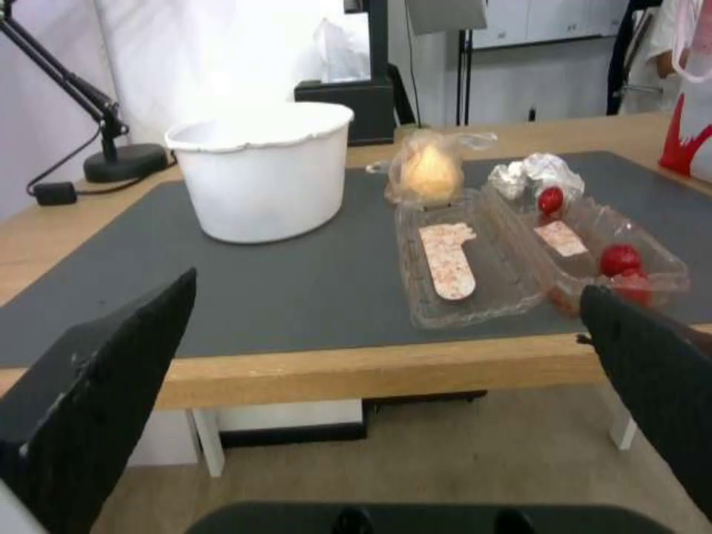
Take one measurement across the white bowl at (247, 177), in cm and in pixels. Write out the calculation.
Real size ≈ 19.0 cm
Endpoints: (189, 193), (345, 152)
Apparent size = √((345 − 189)² + (193 − 152)²) = 161 px
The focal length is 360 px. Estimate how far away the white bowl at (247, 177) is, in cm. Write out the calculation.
Depth = focal length × real size / apparent size = 360 × 19.0 / 161 = 42.5 cm
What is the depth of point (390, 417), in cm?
127.8
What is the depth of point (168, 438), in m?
1.162
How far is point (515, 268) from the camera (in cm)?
36.1
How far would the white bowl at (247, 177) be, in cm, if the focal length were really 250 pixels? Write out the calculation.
Depth = focal length × real size / apparent size = 250 × 19.0 / 161 = 29.5 cm
